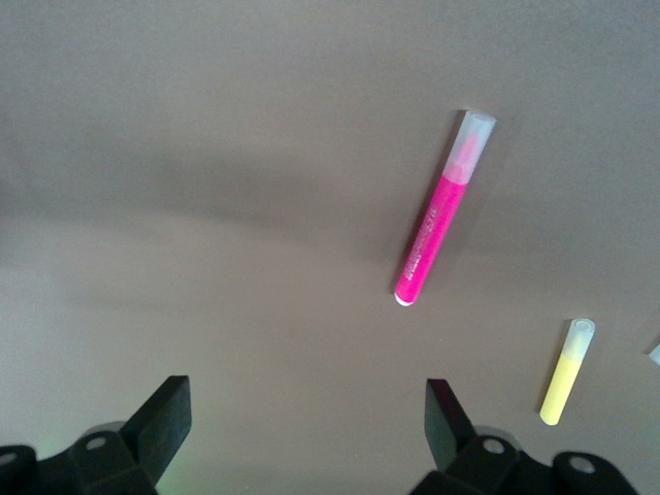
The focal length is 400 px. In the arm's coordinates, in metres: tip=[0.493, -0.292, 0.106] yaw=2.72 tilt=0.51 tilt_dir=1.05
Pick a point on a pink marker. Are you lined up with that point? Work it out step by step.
Pink marker: pixel (475, 129)
Going straight down, the gripper lands at: (325, 245)
Offset right in the image ≈ 0.079 m
Offset up in the image ≈ 0.079 m
Image right, in the arm's axes = (cos(yaw), sin(yaw)) = (cos(2.72), sin(2.72)) = (-0.912, 0.409)
Image up, in the arm's axes = (-sin(yaw), cos(yaw)) = (-0.409, -0.912)
Move = offset right × image right + offset up × image up = 0.079 × (-0.912, 0.409) + 0.079 × (-0.409, -0.912) = (-0.104, -0.040) m
Goal = tip + move = (0.493, -0.292) + (-0.104, -0.040) = (0.389, -0.332) m
Distance to move = √((-0.104)² + (-0.040)²) = 0.111 m
Lined up (within 0.02 m)? 0.111 ≥ 0.02, so no
